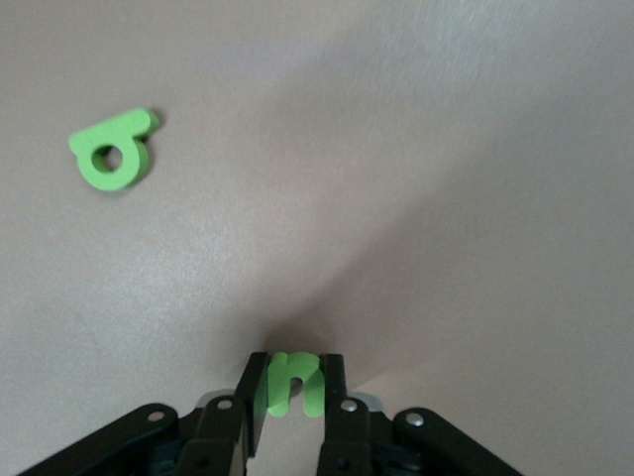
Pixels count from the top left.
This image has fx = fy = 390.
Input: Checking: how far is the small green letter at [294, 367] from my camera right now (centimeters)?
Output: Depth: 15.2 centimeters.
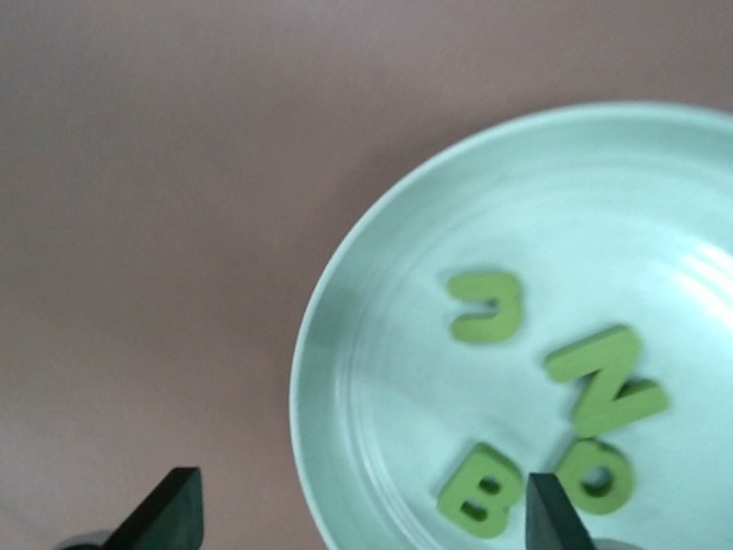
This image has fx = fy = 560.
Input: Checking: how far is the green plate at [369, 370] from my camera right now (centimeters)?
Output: Depth: 19.7 centimeters.
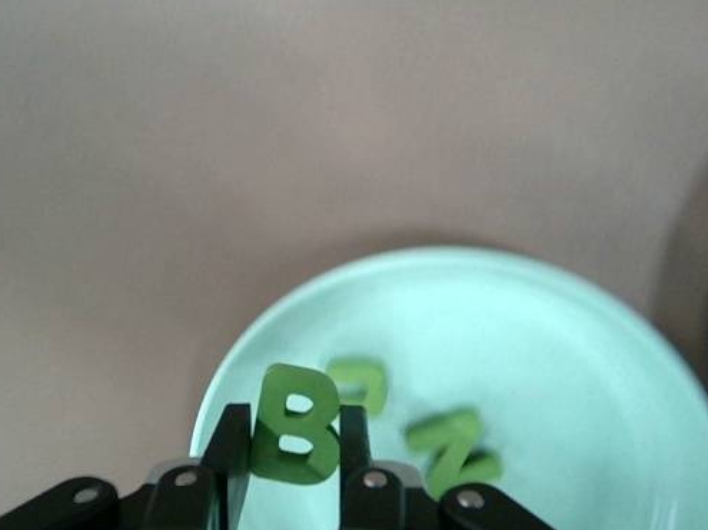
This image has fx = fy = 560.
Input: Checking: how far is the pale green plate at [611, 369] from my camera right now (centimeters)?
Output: Depth: 20.5 centimeters.
